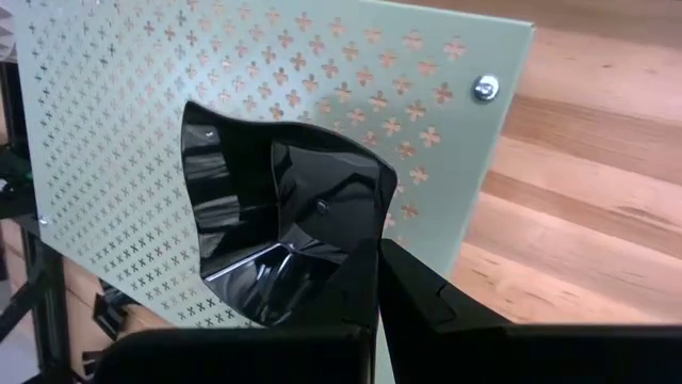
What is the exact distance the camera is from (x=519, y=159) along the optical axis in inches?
9.50

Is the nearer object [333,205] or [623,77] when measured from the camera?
[333,205]

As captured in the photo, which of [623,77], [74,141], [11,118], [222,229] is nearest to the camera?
[222,229]

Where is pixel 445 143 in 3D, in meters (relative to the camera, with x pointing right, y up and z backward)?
(0.038, 0.019, -0.130)

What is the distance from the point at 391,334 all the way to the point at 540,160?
0.669 feet

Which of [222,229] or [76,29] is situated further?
[76,29]

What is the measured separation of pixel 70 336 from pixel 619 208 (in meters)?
0.828

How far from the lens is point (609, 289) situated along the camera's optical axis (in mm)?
236

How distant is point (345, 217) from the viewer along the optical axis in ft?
0.431

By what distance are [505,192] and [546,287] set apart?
0.077 metres

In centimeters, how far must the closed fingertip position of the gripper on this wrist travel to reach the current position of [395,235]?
4.2

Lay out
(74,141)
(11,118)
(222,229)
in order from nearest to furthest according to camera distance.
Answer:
(222,229) → (74,141) → (11,118)

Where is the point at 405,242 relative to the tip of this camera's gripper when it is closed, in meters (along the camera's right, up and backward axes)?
(0.015, -0.003, -0.039)

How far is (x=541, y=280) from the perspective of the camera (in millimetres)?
254

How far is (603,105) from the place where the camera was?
0.213 m

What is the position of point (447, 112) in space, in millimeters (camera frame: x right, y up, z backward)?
(38, 30, -127)

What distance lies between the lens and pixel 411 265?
0.083 m

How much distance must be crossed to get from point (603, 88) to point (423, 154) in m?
0.157

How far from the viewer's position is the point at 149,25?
18.0 cm

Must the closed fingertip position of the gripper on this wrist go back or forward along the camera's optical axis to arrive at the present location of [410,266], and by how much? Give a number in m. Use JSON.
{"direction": "back", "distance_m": 0.026}

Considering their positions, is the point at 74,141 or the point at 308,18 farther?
the point at 74,141

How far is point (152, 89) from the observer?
0.192 m

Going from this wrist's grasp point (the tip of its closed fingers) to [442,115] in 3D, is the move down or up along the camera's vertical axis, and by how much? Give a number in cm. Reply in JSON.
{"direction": "up", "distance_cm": 4.7}

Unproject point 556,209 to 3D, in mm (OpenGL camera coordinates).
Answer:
(148, -12, -239)

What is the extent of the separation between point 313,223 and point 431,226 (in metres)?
0.048

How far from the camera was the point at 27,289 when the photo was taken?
0.549 metres

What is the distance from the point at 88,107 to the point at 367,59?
194 millimetres
